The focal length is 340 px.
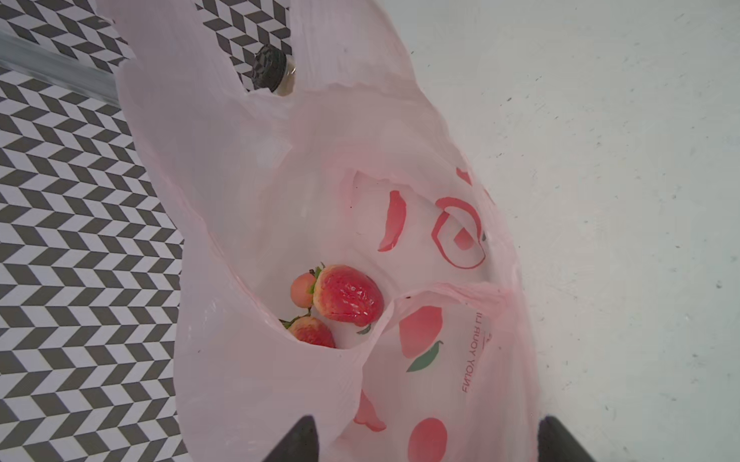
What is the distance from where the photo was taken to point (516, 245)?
0.792 feet

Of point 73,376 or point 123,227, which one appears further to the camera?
point 123,227

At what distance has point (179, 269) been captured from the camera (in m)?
0.573

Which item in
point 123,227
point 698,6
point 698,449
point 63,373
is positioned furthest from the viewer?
point 123,227

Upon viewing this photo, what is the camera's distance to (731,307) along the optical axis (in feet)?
0.502

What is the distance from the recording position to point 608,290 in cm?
19.5

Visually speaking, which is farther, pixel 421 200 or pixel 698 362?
pixel 421 200

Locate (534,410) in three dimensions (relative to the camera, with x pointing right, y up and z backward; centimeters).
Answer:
(11.3, -11.4, -21.6)

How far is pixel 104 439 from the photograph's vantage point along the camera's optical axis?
1.504 feet

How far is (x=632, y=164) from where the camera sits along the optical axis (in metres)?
0.195

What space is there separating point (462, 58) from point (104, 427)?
0.582 m

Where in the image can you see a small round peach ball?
[302, 289]

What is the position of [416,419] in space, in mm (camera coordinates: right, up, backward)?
(41, -150, -282)

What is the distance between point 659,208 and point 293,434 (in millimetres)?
224

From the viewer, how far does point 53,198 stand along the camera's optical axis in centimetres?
50.8

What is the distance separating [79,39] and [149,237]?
0.288 m

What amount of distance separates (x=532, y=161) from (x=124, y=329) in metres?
0.556

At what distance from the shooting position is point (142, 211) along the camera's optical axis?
0.569 m
